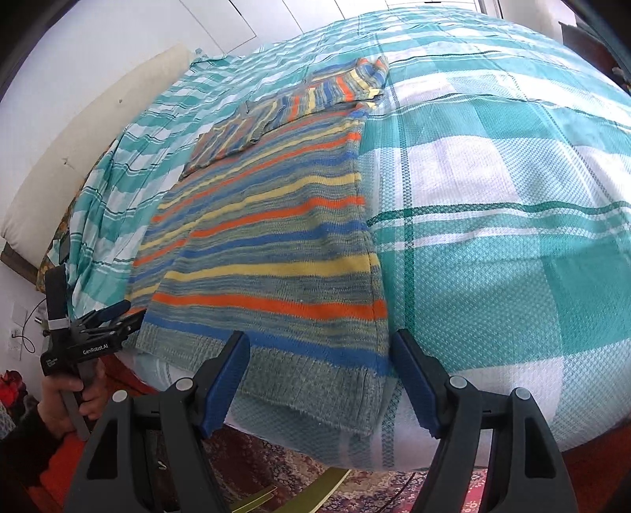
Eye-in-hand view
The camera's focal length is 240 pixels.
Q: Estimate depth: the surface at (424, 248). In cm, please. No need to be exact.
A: That's 12 cm.
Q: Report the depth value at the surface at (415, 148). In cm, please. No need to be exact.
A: It's about 17 cm away.
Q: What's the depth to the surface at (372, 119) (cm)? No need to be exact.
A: 22 cm, roughly.
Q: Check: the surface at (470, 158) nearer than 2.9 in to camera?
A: no
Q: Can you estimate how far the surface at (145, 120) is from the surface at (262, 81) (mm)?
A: Straight line: 603 mm.
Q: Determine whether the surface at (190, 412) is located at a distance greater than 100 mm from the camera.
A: no
